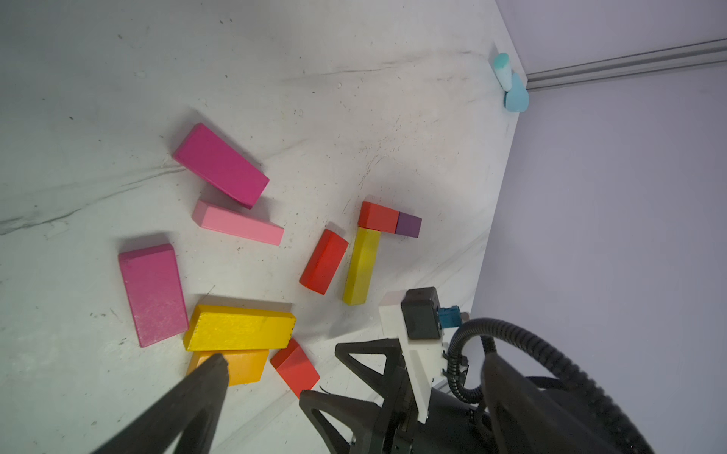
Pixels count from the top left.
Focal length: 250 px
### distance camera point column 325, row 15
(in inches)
9.2 inches

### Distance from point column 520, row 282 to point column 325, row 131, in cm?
60.8 centimetres

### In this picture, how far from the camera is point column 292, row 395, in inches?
11.5 inches

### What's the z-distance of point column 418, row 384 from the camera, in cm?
20.1 centimetres

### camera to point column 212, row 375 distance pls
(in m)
0.086 metres

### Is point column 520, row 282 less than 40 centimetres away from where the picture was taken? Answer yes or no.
no

